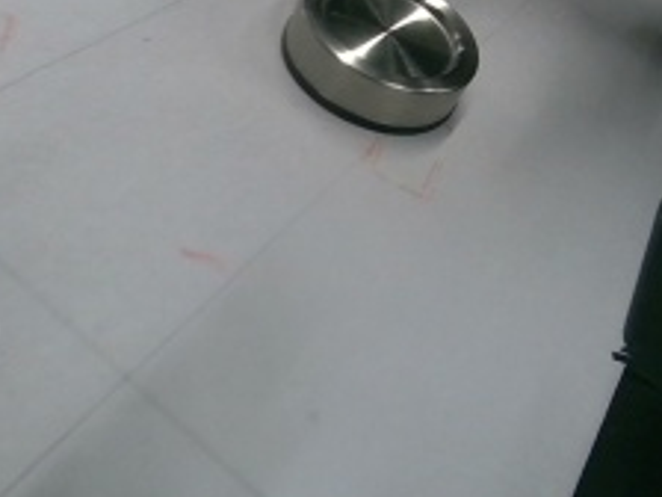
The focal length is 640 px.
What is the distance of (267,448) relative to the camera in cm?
15.5

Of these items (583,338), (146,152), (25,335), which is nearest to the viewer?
(25,335)

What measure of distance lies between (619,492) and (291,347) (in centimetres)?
10.1

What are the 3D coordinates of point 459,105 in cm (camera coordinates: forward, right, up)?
(26.4, 5.0, 5.7)

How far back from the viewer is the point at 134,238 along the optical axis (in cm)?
17.5

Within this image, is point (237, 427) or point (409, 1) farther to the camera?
point (409, 1)

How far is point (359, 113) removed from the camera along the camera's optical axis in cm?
23.1

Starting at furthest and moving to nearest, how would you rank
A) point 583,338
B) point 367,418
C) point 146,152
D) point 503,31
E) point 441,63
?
point 503,31 > point 441,63 > point 583,338 > point 146,152 > point 367,418

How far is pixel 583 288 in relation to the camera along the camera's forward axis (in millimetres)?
229

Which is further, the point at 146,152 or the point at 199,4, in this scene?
the point at 199,4

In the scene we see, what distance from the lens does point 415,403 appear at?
0.178 meters

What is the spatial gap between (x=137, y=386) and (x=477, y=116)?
6.89 inches

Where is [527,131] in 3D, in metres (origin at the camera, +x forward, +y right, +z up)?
(0.270, 0.079, 0.047)

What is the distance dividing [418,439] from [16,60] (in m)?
0.167

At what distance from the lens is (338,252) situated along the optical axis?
0.199m

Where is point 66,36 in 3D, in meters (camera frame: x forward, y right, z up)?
(0.210, -0.089, 0.071)

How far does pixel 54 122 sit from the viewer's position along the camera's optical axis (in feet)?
0.617

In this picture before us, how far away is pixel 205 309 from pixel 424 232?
0.082 meters

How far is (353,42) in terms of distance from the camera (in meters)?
0.231

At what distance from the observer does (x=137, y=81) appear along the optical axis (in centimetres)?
20.9

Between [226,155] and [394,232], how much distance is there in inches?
2.35

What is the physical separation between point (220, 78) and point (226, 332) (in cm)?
9.9

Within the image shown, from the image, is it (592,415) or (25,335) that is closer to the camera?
(25,335)
